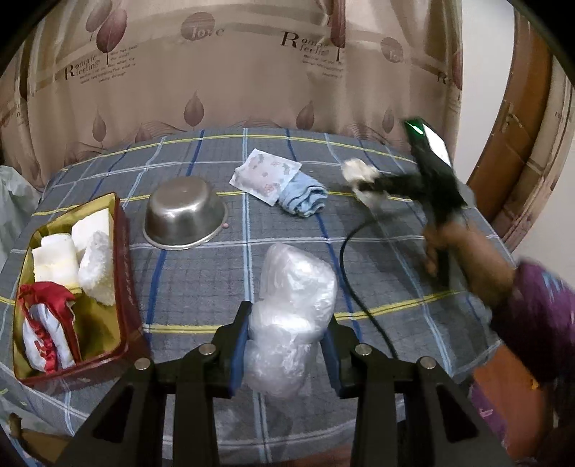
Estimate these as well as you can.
The distance between the lens and the counter at (201,287) is 21.7 cm.
Comparing the rolled blue towel at (306,198) and the leaf-patterned curtain at (230,72), the smaller distance from the camera belongs to the rolled blue towel.
The Euclidean distance from the red tray at (122,273) to the steel bowl at (185,216) measures 10.2 cm.
In the depth comparison of the flowered packet at (268,174) and the red tray at (122,273), the closer one is the red tray.
